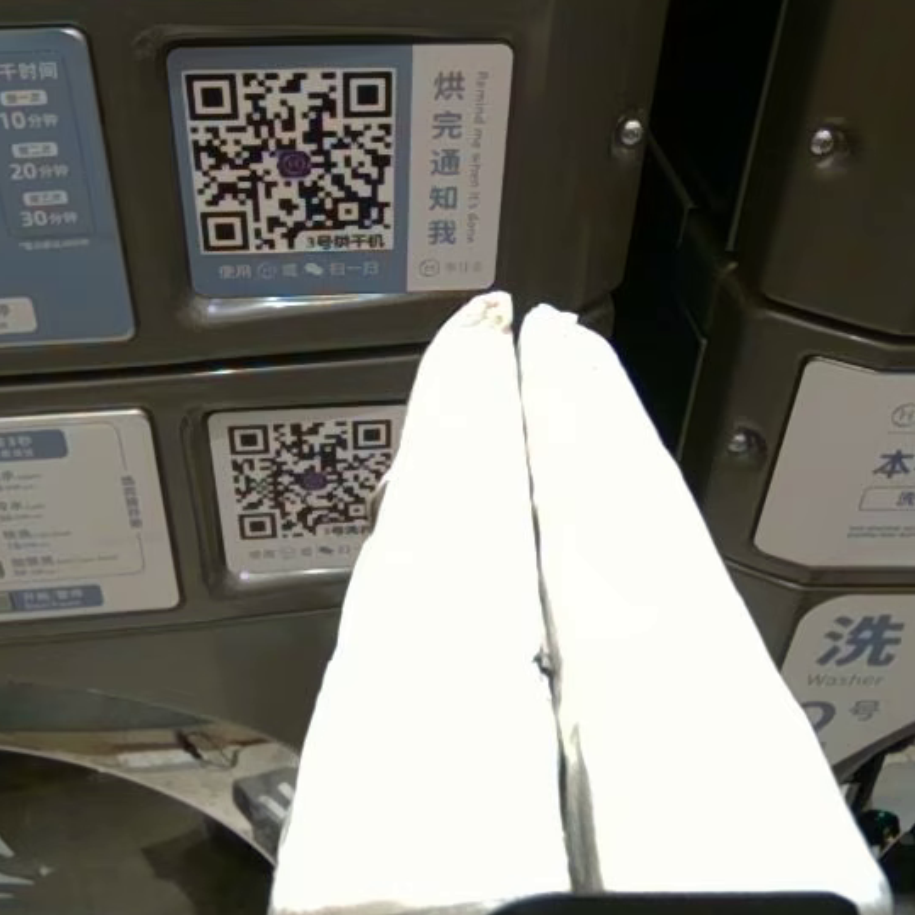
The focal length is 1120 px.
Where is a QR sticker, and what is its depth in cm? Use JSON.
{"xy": [296, 124], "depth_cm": 33.1}
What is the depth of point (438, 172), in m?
0.347
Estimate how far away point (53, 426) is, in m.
0.387
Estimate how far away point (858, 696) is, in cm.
53.8
